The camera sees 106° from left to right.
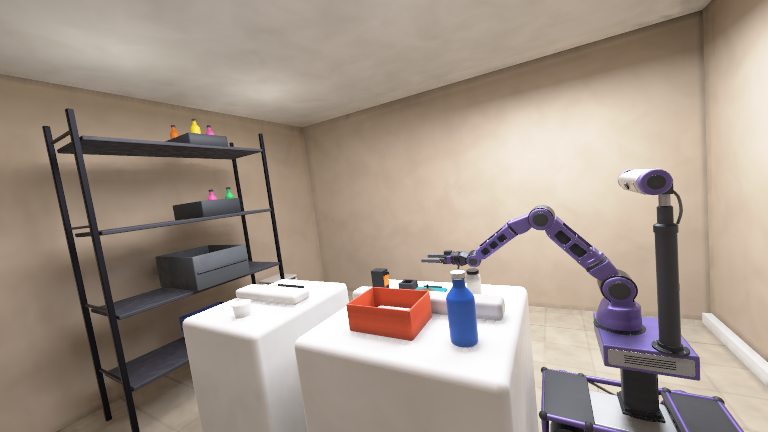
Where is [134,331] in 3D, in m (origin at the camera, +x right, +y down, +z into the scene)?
(-2.258, 1.045, 2.648)

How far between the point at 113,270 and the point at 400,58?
3132 millimetres

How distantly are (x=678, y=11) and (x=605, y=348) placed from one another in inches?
117.85

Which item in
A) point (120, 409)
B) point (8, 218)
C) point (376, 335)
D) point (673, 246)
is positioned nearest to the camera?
point (673, 246)

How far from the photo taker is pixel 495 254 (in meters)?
3.447

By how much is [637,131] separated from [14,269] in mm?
5126

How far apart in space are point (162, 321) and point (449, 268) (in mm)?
3144

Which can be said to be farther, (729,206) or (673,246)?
(729,206)

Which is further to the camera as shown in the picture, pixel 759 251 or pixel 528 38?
pixel 528 38

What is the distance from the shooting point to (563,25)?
2.373m

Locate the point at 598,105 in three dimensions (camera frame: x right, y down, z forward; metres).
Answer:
(2.051, -1.056, 2.797)

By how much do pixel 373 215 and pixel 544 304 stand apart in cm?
237.5

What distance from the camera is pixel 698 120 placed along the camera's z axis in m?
2.485

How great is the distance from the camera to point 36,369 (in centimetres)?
214.2

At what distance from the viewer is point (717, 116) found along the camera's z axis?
2.289 metres

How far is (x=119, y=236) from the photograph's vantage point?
8.523 ft

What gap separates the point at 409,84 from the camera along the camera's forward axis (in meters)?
3.298

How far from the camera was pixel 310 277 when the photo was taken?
4578 mm

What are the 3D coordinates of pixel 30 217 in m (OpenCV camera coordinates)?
(-2.612, 0.011, 2.162)

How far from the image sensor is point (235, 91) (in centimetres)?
290.1

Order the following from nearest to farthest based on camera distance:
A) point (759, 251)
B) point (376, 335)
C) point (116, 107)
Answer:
point (376, 335) → point (759, 251) → point (116, 107)

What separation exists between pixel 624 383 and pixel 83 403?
3.640 metres
